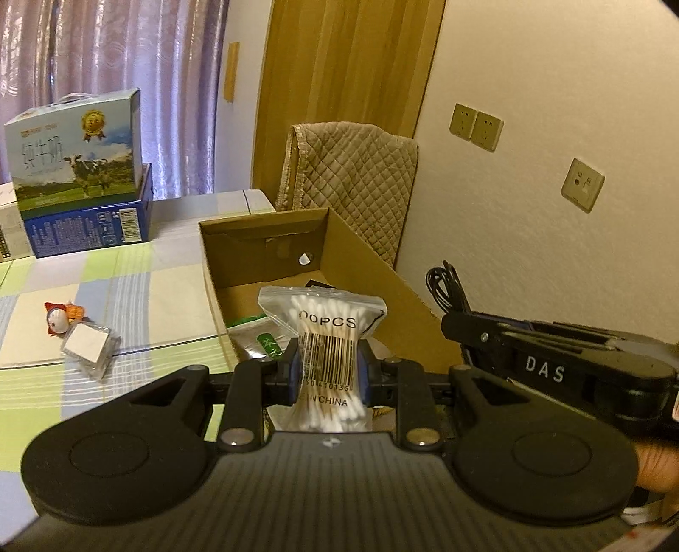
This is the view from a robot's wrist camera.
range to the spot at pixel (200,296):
19 inches
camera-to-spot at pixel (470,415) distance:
3 inches
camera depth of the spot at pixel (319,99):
29 inches
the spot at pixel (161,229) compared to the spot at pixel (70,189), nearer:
The spot at pixel (70,189)
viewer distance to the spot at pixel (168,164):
54 inches
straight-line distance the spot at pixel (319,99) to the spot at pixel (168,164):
40 inches
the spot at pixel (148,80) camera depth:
43 inches
